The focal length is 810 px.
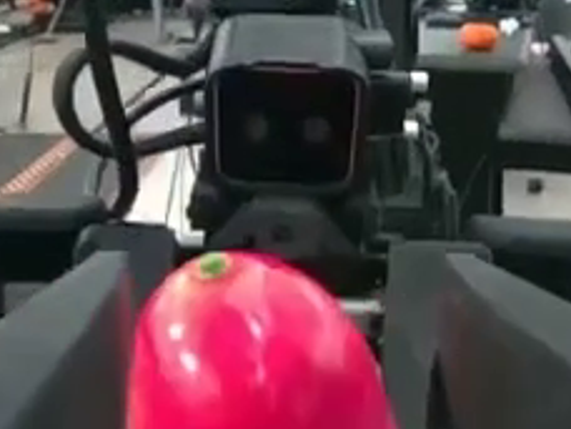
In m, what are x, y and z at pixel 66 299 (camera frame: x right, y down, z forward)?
(-0.024, 0.009, 0.088)

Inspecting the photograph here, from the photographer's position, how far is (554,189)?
11.257ft

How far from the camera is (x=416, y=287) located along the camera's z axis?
0.216 meters

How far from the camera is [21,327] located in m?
0.081

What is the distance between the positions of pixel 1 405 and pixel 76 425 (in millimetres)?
12

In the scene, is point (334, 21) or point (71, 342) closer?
point (71, 342)

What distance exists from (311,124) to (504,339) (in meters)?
0.159

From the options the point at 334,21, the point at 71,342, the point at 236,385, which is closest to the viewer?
the point at 71,342

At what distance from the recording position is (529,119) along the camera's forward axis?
1.012m

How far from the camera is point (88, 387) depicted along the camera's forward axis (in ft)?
0.260

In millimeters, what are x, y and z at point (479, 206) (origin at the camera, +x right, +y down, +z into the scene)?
(235, -11, 1024)

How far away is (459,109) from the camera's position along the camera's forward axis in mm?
971

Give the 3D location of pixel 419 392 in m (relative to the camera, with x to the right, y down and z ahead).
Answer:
(0.030, 0.040, 0.194)

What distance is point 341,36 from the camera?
0.245 m

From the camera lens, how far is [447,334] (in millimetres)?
103

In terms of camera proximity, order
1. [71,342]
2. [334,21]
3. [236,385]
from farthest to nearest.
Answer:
[334,21]
[236,385]
[71,342]

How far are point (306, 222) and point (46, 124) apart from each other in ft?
14.402

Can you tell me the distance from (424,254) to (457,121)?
0.781 meters

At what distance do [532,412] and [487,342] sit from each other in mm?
10

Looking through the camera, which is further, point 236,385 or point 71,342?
point 236,385

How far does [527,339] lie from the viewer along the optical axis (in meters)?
0.083

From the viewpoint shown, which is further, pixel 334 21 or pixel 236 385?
pixel 334 21

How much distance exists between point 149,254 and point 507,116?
2.816ft
